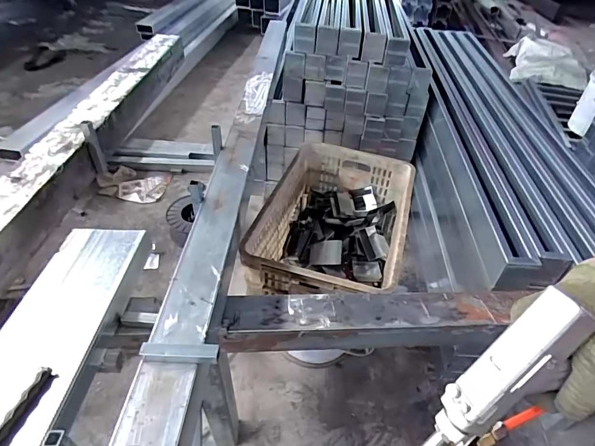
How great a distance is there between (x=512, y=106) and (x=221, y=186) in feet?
6.10

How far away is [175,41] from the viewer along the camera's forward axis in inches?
57.23

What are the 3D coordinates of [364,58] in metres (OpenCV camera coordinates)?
(0.250, -0.610, 1.406)

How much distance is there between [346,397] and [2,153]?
1.67 metres

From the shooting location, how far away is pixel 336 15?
6.690ft

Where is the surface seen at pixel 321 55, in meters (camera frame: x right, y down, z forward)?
(0.093, -0.631, 1.439)

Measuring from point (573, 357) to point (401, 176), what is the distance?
89.6 cm

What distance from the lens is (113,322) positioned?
0.69 metres

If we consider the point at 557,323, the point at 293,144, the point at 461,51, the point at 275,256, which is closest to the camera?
the point at 557,323

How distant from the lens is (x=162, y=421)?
49.7cm

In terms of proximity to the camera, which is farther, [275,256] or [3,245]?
[275,256]

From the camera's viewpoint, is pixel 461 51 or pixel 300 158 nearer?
pixel 300 158

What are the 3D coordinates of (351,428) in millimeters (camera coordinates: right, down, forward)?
(168, 636, 1174)

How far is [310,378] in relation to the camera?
4.246 ft

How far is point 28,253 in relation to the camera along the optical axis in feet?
2.62

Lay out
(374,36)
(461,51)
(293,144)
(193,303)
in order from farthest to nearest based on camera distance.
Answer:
(461,51)
(293,144)
(374,36)
(193,303)

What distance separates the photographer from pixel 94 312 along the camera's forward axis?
2.204ft

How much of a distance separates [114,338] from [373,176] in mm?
821

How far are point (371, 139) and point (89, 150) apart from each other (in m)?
1.03

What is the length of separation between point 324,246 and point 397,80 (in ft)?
2.36

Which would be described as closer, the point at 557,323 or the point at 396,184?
the point at 557,323

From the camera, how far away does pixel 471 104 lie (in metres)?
1.92

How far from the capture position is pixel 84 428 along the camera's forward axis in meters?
1.18
